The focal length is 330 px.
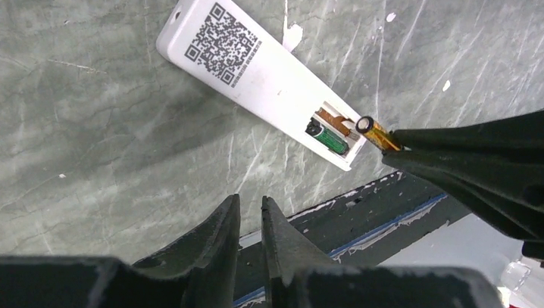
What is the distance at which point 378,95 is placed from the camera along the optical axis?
0.25 meters

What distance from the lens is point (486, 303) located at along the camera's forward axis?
0.03 m

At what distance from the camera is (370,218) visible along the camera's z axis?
311mm

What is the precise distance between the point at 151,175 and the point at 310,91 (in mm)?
97

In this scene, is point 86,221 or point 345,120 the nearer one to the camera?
point 86,221

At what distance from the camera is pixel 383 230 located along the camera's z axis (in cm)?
32.8

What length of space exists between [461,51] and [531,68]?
156 millimetres

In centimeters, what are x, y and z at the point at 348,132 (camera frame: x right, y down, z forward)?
(5.2, -1.4, 22.7)

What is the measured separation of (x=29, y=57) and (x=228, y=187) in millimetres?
119

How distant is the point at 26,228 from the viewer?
0.487ft

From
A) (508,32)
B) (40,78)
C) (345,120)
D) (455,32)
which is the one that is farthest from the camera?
(508,32)

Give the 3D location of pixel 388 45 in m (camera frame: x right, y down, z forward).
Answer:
(0.080, -0.075, 0.229)

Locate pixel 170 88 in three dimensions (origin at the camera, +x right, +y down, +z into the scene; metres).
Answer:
(-0.050, -0.032, 0.159)

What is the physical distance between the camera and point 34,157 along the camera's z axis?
138 mm

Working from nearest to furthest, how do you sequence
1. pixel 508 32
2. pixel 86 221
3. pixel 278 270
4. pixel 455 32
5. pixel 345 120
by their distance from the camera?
pixel 278 270, pixel 86 221, pixel 345 120, pixel 455 32, pixel 508 32

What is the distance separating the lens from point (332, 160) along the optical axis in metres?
0.22

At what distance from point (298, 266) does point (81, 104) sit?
0.12 meters

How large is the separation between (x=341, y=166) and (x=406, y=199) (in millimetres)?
150

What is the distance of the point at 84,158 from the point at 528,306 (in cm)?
94.2

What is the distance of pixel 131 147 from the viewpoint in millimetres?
160

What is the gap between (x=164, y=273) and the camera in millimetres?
64

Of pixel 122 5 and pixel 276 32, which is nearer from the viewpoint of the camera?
pixel 122 5

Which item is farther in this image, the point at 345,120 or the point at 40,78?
the point at 345,120
